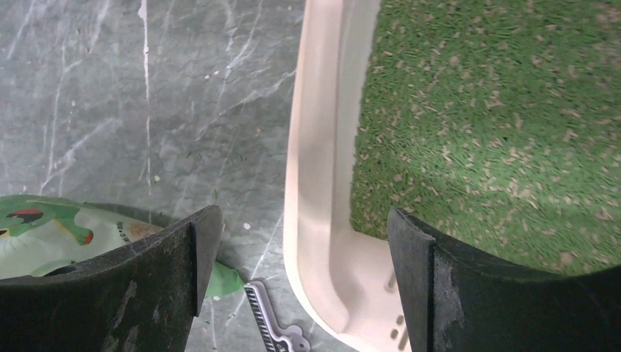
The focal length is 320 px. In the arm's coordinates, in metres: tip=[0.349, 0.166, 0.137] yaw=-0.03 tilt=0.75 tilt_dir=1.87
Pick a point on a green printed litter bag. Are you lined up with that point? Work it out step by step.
Green printed litter bag: at (57, 231)
Going straight down, the gripper lands at: (323, 198)
Error right in the image ~ -0.184 m
Error up in the image ~ -0.032 m
Image right, in the arm's axes = (cos(yaw), sin(yaw)) = (cos(-0.03), sin(-0.03)) = (1.000, -0.030)
Image up, in the arm's axes = (-sin(yaw), cos(yaw)) = (0.030, 1.000)
Move = error right * image right + error up * image up = -0.184 * (1.000, -0.030) + (-0.032) * (0.030, 1.000) = (-0.185, -0.026) m
New position = tip + move = (0.349, 0.166) + (-0.185, -0.026) = (0.164, 0.140) m
Distance to move = sqrt((-0.185)**2 + (-0.026)**2) = 0.187 m
Lined up (within 0.02 m)? 0.187 >= 0.02, so no
